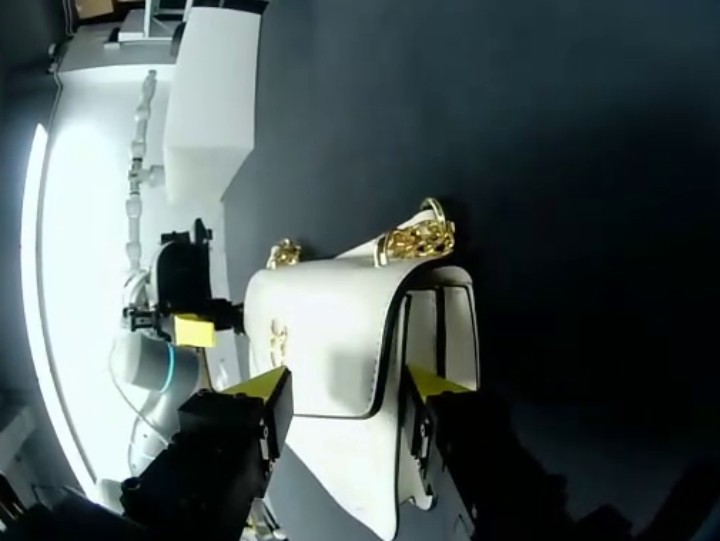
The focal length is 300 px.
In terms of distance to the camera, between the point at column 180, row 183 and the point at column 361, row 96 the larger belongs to the point at column 180, row 183.
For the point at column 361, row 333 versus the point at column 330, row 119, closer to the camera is the point at column 361, row 333.
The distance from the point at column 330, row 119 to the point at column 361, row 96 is 0.046m.
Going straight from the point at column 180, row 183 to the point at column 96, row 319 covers 2.289m.
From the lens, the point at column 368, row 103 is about 0.182m away.
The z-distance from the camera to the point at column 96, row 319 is 1.771m.
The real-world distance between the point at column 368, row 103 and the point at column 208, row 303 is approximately 0.280m.
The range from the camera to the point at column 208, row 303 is 0.325m.
